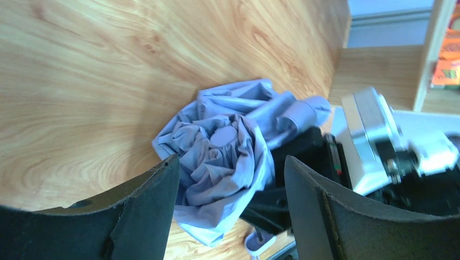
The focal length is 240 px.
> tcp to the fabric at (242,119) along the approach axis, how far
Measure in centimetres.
4.6
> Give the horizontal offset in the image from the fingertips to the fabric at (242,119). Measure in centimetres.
right by 0.8
